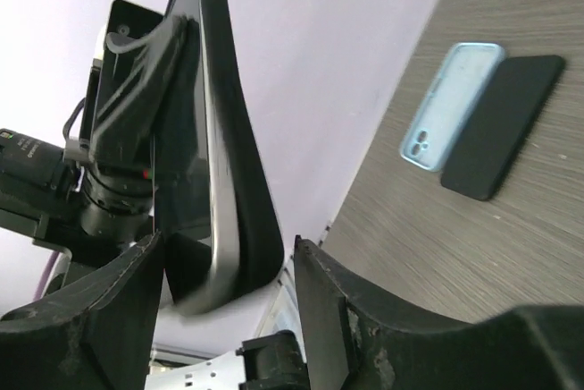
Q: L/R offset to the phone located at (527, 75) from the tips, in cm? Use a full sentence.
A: The TCP must translate sideways to align with the phone located at (527, 75), by 28.7 cm right.
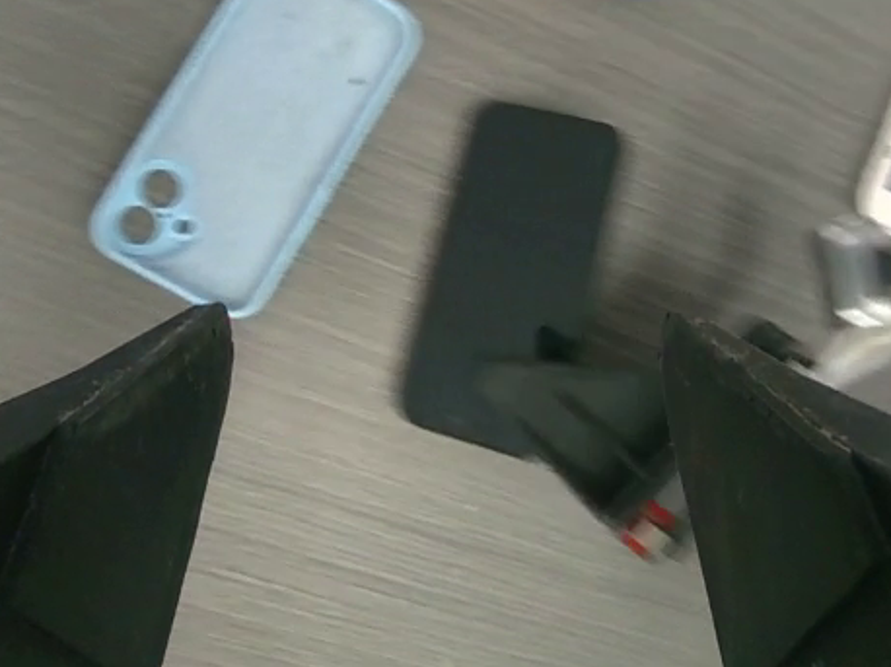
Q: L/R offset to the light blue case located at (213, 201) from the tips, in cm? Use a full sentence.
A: The TCP must translate sideways to align with the light blue case located at (213, 201), by 10.0 cm left.
